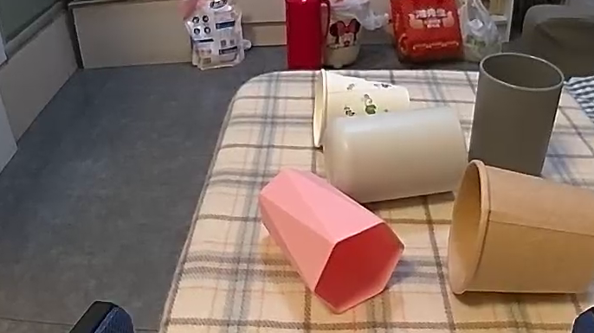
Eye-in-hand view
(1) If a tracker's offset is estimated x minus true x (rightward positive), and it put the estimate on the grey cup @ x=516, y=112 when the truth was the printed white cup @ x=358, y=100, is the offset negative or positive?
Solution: positive
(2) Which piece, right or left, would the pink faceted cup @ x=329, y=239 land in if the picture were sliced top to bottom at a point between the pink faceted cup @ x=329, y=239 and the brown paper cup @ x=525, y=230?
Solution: left
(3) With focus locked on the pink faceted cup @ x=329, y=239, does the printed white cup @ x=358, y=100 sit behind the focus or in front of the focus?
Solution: behind the focus
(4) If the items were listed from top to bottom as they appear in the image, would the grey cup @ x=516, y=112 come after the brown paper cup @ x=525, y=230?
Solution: no
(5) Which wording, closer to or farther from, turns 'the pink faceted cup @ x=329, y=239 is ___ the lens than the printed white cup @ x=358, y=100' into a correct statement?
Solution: closer to
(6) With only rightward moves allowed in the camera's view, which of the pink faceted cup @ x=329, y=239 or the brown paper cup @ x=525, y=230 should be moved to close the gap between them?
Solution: the pink faceted cup
